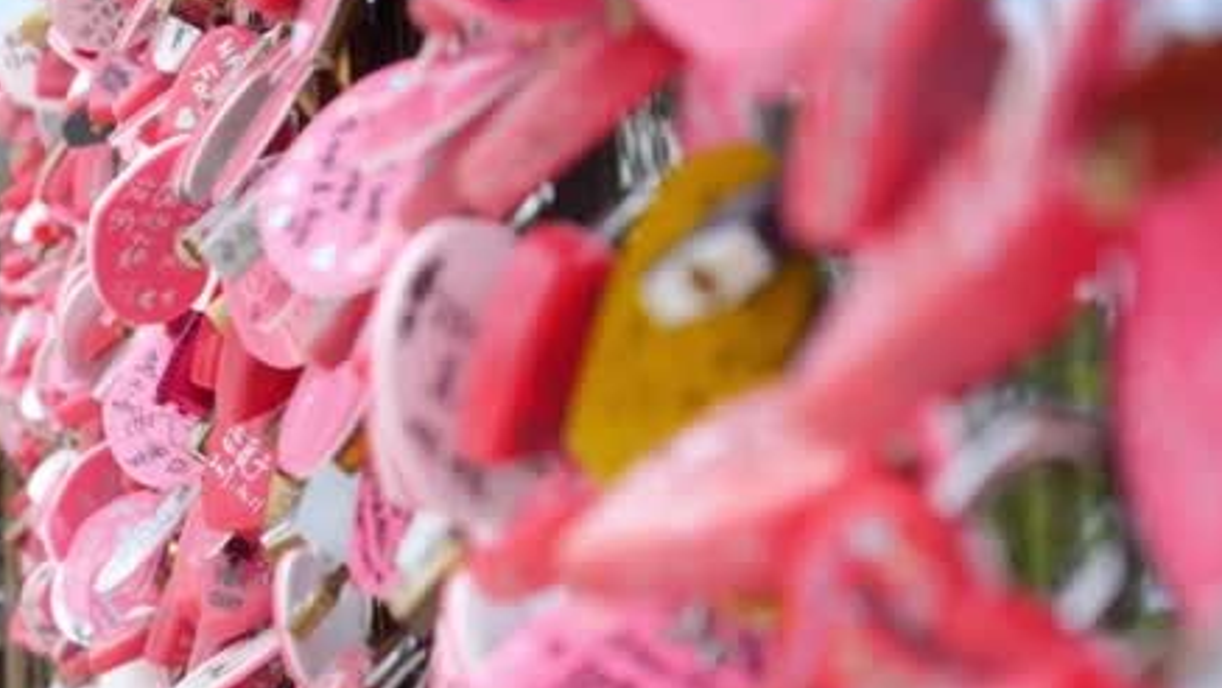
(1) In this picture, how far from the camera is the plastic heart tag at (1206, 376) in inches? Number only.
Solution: 23.2
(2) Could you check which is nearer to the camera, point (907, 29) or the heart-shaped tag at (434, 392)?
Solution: point (907, 29)
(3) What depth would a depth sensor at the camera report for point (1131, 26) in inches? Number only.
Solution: 22.8
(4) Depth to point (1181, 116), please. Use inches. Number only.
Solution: 22.9
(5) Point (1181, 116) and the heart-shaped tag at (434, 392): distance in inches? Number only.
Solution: 11.1
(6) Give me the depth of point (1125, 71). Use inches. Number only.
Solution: 22.8
